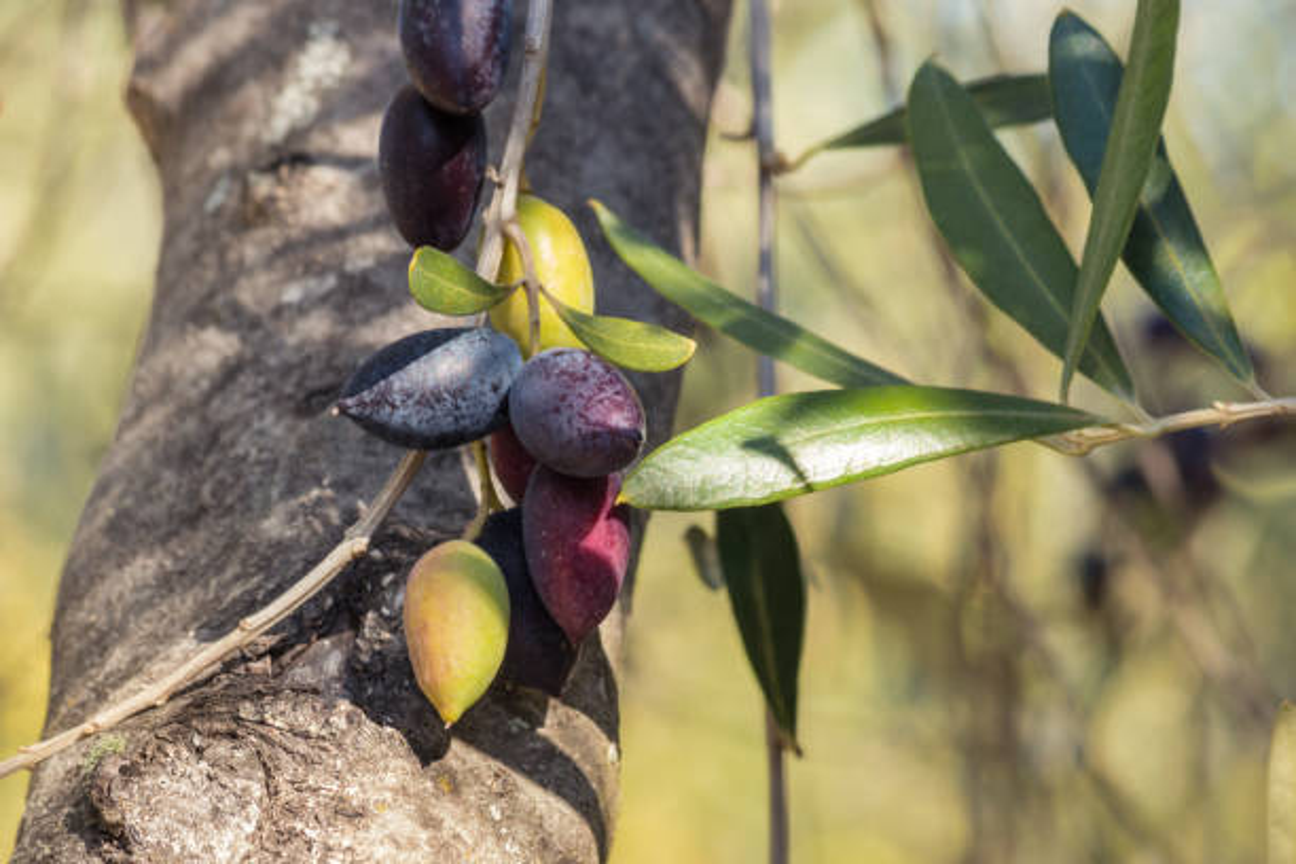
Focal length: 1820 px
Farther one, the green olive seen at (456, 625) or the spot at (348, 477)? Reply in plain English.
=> Of the green olive seen at (456, 625) and the spot at (348, 477), the one with the larger depth is the spot at (348, 477).
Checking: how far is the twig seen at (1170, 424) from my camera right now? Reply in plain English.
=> In this image, the depth of the twig seen at (1170, 424) is roughly 24.5cm.
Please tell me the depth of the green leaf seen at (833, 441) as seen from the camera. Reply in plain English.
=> The camera sees the green leaf seen at (833, 441) at a depth of 23.3cm.
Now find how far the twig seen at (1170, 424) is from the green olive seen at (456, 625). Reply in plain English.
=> As the crow flies, the green olive seen at (456, 625) to the twig seen at (1170, 424) is 10.0cm.
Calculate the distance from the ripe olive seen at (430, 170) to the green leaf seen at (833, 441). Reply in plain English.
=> The green leaf seen at (833, 441) lies at a distance from the ripe olive seen at (430, 170) of about 6.2cm.
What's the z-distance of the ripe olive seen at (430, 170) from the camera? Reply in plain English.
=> The camera's distance to the ripe olive seen at (430, 170) comes out to 23.4cm.
